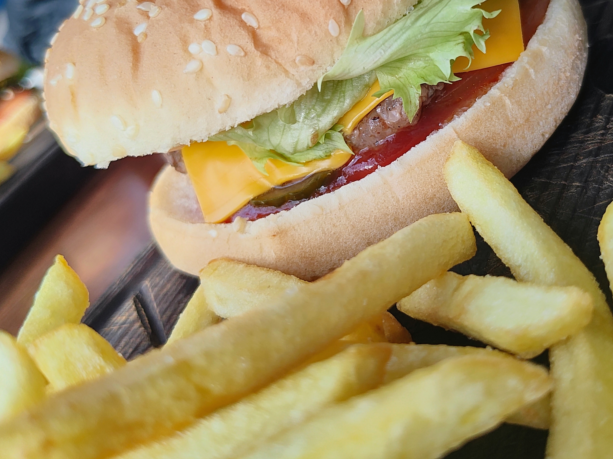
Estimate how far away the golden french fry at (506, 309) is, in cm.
10.0
